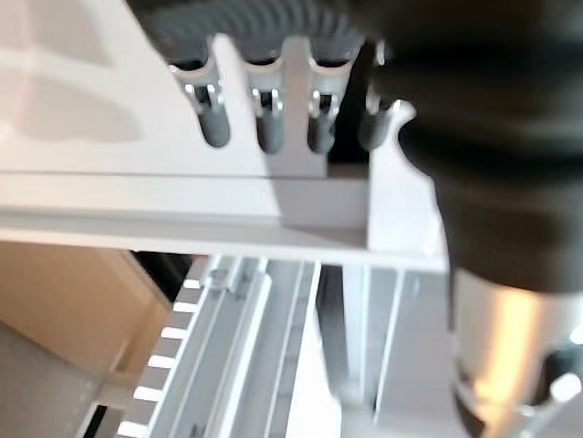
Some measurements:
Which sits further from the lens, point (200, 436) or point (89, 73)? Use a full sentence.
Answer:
Depth comparison of point (89, 73) and point (200, 436): the farther is point (200, 436).
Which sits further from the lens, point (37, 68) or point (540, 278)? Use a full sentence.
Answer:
Depth comparison of point (540, 278) and point (37, 68): the farther is point (37, 68).
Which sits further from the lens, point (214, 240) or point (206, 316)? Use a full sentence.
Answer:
Depth comparison of point (206, 316) and point (214, 240): the farther is point (206, 316).
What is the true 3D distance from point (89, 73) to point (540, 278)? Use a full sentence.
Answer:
The actual distance between point (89, 73) and point (540, 278) is close to 0.262 meters.
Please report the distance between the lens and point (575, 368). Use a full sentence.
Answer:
Point (575, 368) appears at a camera distance of 0.107 meters.
